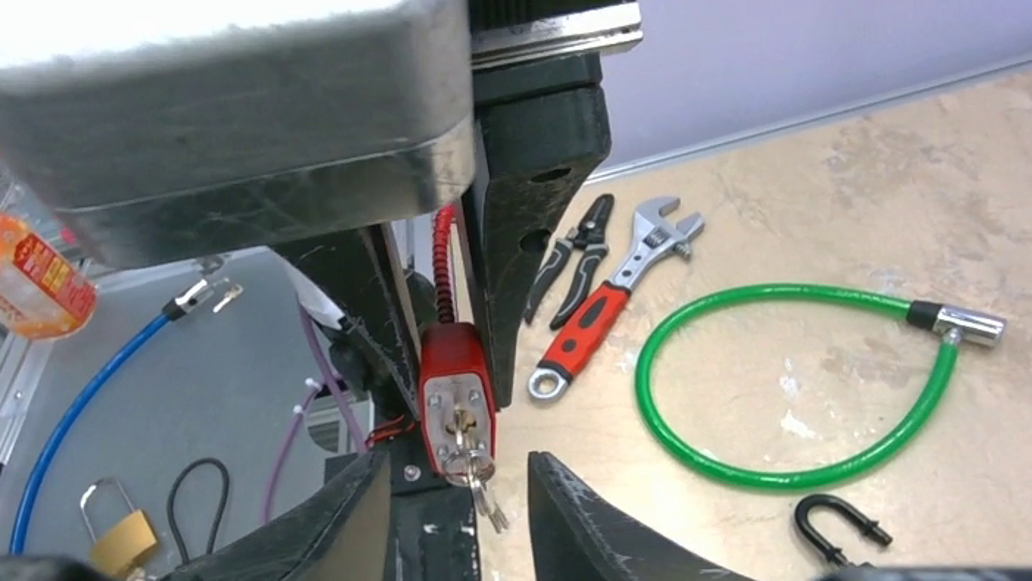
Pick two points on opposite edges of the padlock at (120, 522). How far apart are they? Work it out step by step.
Physical span ≈ 5.1 cm
Edges: (91, 545), (137, 509)
Span in the image = √((137 - 91)² + (545 - 509)²) = 58 px
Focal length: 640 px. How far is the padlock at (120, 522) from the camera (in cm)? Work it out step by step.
Depth = focal length × physical span / span in the image = 640 × 5.1 / 58 = 56.3 cm
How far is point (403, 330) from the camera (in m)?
0.171
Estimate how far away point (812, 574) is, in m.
0.411
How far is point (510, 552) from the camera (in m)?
0.475
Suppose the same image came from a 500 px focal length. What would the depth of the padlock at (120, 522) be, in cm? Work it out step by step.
Depth = focal length × physical span / span in the image = 500 × 5.1 / 58 = 44.0 cm
